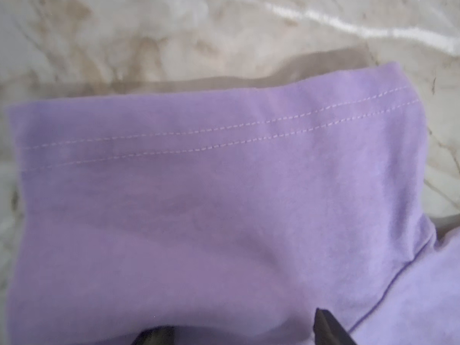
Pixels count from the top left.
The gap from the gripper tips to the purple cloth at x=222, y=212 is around 4 centimeters.
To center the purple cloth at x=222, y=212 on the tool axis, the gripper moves 1 centimeter to the left and 3 centimeters up.
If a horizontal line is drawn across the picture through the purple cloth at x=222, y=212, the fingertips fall below it.
